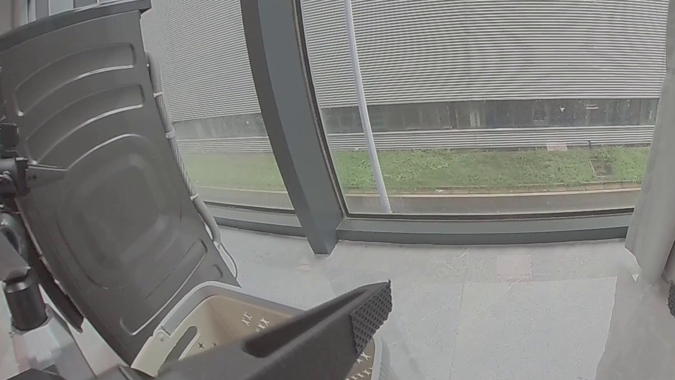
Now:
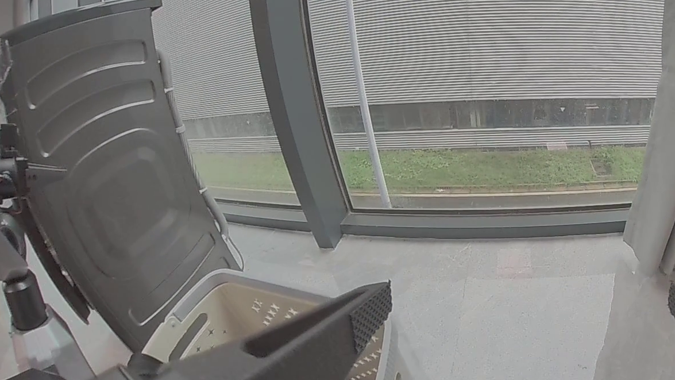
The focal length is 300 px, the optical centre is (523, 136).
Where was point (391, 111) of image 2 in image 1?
[390, 111]
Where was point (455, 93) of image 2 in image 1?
[453, 96]
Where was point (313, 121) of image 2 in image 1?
[307, 124]
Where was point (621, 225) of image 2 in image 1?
[623, 230]
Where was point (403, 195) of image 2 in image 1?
[402, 195]
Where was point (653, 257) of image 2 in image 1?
[656, 264]
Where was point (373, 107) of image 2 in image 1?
[372, 108]
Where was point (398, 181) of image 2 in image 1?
[397, 182]
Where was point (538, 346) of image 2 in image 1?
[538, 356]
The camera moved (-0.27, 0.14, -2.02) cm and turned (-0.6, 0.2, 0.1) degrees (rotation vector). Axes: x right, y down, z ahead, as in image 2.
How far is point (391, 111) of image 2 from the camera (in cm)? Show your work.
In image 1: (390, 111)
Lens distortion: too large to triangulate
Estimated depth: about 85.5 cm
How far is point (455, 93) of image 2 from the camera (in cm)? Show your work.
In image 1: (453, 96)
Lens distortion: small
Without the rotation = (453, 96) rotated by (0.6, -0.2, -0.1) degrees = (452, 93)
Shift in x = 452 - 455 = -3 px, too small to triangulate
Estimated depth: about 84.1 cm
